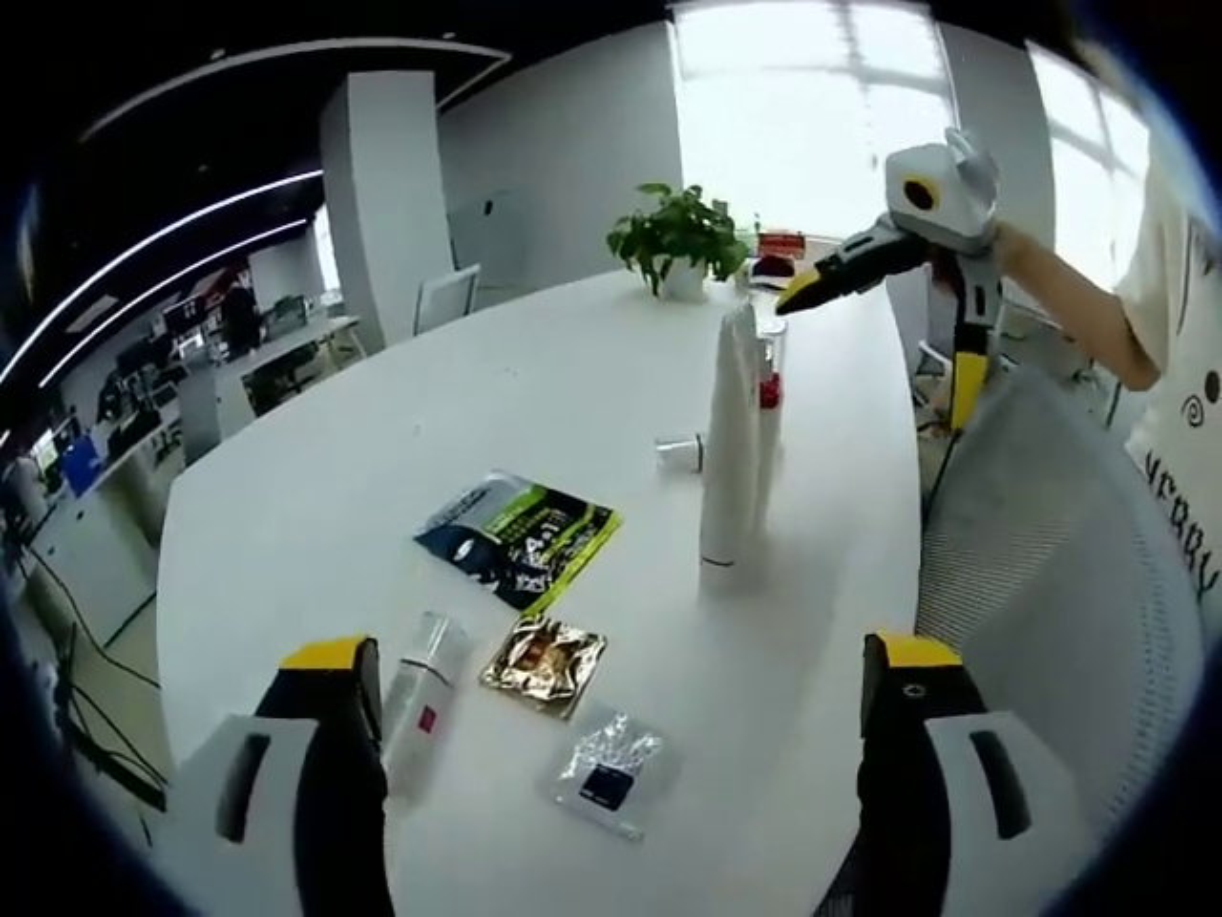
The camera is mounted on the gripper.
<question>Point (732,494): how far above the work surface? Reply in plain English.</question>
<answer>It's 9.0 centimeters up.</answer>
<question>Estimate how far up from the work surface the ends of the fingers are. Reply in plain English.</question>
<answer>The drop is 11.6 centimeters.</answer>
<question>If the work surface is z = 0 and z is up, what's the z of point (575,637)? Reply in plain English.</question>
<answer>Its height is 0.0 centimeters.</answer>
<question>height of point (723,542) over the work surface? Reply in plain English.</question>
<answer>It's 5.3 centimeters up.</answer>
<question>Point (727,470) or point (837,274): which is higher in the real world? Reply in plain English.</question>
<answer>It's point (837,274).</answer>
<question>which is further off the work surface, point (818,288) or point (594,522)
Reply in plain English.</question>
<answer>It's point (818,288).</answer>
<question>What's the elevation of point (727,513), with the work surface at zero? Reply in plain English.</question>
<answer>It's 7.6 centimeters up.</answer>
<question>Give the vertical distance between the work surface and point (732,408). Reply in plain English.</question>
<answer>It's 14.3 centimeters up.</answer>
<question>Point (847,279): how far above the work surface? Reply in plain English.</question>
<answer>It's 18.8 centimeters up.</answer>
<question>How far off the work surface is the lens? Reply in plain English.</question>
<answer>The camera is at 22.6 centimeters.</answer>
